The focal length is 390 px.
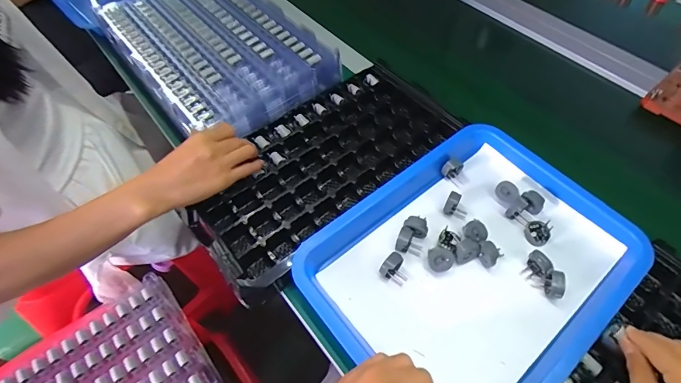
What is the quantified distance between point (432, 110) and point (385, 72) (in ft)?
0.351

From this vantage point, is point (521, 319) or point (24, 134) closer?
point (521, 319)

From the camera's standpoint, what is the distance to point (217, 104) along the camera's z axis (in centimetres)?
53.2

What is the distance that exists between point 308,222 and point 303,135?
0.134 meters

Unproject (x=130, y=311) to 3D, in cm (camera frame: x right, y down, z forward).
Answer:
(-32.4, 18.5, 65.8)

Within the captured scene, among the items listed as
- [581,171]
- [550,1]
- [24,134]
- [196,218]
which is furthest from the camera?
[550,1]

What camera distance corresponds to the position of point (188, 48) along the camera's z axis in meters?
0.600

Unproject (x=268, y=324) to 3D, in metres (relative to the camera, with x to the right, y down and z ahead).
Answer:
(-0.155, 0.294, 0.913)

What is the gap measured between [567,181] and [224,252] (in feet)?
1.377

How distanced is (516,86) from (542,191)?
0.225 metres

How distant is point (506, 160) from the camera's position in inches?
20.15

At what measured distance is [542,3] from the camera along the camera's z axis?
1.220 meters

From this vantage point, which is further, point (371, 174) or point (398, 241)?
point (371, 174)

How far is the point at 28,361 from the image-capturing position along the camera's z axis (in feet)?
2.063

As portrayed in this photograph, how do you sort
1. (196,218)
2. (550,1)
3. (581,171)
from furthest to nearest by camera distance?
(550,1) > (581,171) > (196,218)

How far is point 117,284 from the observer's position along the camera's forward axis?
31.01 inches

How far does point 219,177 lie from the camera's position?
44.5 centimetres

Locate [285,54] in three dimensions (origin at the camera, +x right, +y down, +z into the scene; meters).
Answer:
(-0.079, -0.204, 0.585)

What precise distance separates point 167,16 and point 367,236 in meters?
0.510

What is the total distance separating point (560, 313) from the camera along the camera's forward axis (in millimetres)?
406

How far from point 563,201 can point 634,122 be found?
0.258 metres

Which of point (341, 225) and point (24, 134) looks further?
point (24, 134)

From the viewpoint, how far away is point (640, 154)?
600 mm
